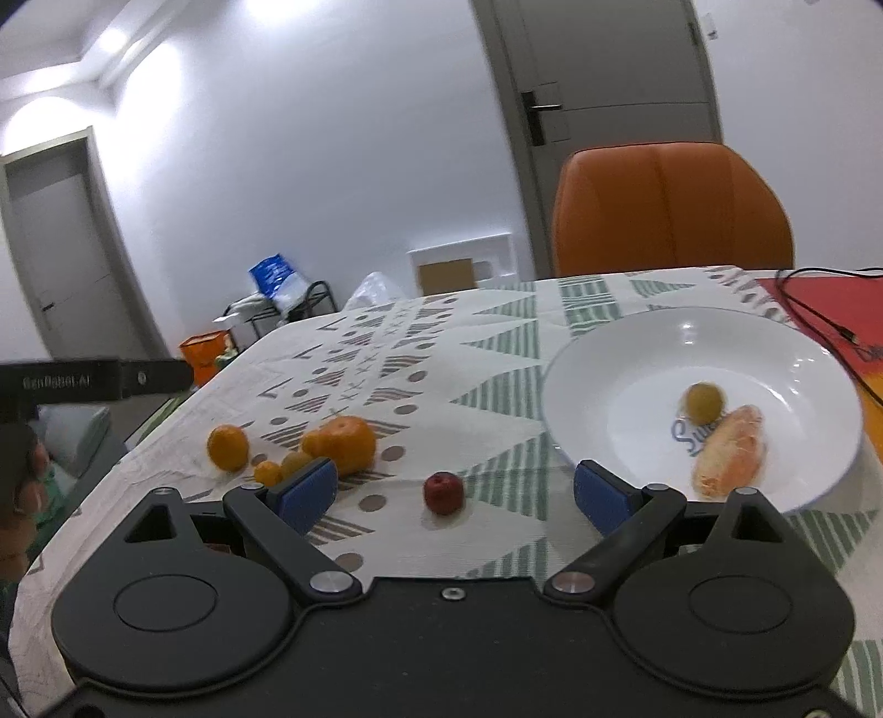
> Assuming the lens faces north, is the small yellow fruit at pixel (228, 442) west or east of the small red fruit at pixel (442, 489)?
west
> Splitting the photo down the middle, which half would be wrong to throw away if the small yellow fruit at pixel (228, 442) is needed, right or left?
left
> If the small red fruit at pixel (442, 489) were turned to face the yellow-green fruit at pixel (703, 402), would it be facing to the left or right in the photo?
right
